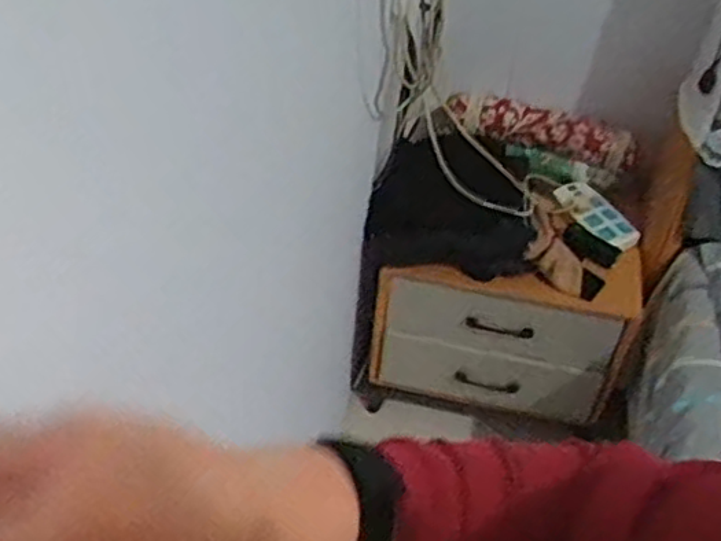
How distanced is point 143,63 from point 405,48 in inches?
16.44

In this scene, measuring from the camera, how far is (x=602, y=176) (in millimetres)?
1553

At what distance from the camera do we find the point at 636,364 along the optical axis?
4.543ft

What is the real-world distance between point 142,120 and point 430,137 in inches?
19.25

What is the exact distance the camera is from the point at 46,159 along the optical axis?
1.398 m

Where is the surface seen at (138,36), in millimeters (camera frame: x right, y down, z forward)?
(-334, -352, 1250)

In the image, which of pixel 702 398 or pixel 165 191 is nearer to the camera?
pixel 702 398

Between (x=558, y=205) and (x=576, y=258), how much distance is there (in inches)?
4.93

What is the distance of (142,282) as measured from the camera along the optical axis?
62.16 inches

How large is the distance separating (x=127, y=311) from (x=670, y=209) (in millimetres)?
1021

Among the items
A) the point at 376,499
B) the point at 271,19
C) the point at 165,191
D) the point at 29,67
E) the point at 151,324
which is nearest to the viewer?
the point at 376,499

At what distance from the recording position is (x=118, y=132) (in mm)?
1380

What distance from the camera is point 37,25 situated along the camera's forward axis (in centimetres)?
124.8

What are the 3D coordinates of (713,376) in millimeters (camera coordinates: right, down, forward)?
(563, 170, 1314)

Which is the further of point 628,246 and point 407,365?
point 407,365

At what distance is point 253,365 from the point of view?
169.5 centimetres

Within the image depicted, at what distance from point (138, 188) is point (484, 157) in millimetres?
609

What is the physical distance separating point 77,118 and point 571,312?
0.891 metres

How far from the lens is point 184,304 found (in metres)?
1.612

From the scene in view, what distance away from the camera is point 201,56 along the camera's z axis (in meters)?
1.261

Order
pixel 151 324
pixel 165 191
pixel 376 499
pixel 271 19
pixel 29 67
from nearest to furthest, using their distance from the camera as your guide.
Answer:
pixel 376 499, pixel 271 19, pixel 29 67, pixel 165 191, pixel 151 324

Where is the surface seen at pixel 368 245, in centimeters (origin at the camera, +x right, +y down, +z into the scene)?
(1.6, -4.8, 155.4)

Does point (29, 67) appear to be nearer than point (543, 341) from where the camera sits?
Yes
